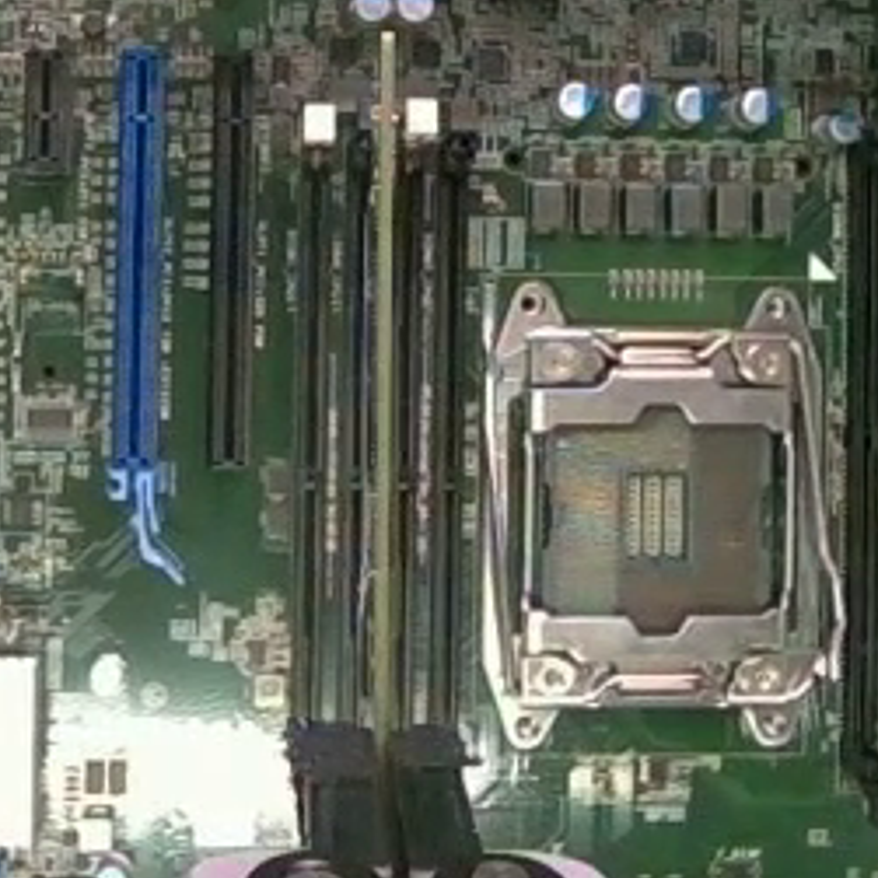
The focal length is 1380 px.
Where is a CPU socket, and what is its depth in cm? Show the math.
Pixel: (652, 540)
Edges: (661, 330), (661, 704)
Span in the image = 704 - 330 = 374 px
Real span ~ 8.2 cm
Depth = focal length * real span / span in the image = 1380 * 8.2 / 374 = 30.3 cm
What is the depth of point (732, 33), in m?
0.31
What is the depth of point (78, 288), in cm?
30.4
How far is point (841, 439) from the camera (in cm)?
31.0
